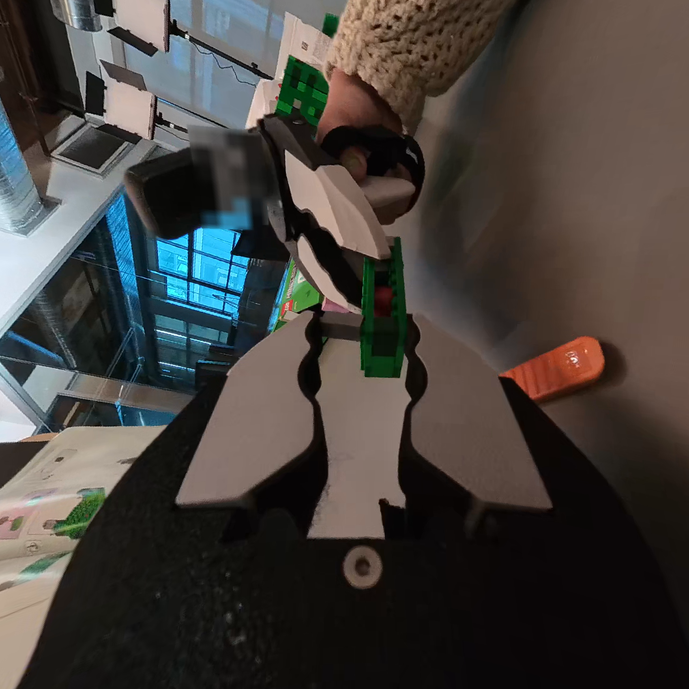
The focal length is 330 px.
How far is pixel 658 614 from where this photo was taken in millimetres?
47

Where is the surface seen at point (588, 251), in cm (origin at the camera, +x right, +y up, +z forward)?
(9.1, 3.4, 11.6)

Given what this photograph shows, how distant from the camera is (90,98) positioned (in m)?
1.658

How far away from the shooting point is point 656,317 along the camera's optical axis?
9.0cm

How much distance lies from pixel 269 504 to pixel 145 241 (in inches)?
219.04

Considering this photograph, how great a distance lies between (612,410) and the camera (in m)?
0.095

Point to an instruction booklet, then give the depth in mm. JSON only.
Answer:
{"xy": [33, 519], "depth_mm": 350}

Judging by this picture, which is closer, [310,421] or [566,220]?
[310,421]

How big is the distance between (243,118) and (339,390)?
4.585m

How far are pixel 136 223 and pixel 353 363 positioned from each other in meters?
5.199

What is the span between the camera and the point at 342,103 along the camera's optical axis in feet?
0.730

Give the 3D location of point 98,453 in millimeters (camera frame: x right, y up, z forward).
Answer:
(-324, -144, 453)

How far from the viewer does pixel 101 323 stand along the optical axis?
4.869 m

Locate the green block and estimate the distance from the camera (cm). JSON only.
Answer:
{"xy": [383, 329], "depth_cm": 12.5}

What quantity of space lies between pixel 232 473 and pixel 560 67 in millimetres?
227

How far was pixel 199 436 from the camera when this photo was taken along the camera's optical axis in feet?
0.251

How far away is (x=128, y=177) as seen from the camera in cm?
19.4

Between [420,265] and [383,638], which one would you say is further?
[420,265]

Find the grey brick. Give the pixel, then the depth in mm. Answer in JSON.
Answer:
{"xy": [341, 326], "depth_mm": 129}

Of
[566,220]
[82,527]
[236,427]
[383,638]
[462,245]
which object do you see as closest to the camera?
[383,638]
